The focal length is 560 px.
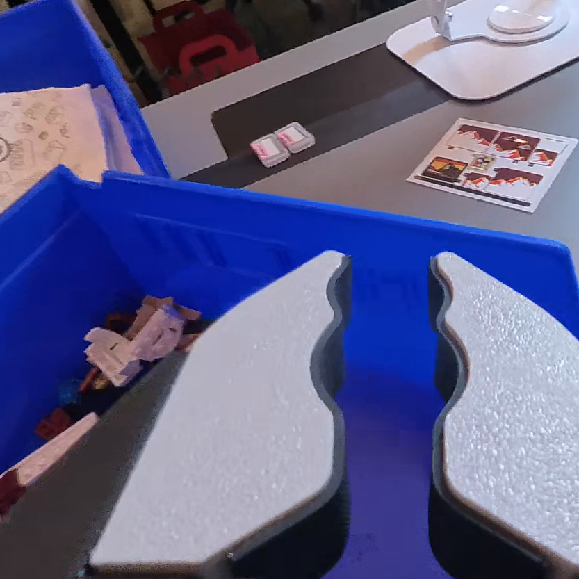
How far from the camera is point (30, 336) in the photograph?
0.343 m

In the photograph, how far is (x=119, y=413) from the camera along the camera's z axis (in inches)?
3.48

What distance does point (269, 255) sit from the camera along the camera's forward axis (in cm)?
29.2

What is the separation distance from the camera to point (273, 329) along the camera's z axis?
10.2 cm

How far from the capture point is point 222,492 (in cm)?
7.3

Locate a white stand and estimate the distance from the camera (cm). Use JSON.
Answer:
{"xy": [534, 35], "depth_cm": 46.6}

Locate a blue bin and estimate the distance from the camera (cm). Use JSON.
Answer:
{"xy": [302, 208], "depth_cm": 25.5}

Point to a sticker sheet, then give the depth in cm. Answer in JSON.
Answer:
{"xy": [494, 165], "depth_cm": 38.4}

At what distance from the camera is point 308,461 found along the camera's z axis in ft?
0.248

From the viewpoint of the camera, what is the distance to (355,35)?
0.583 metres

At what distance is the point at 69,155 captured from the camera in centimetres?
46.8
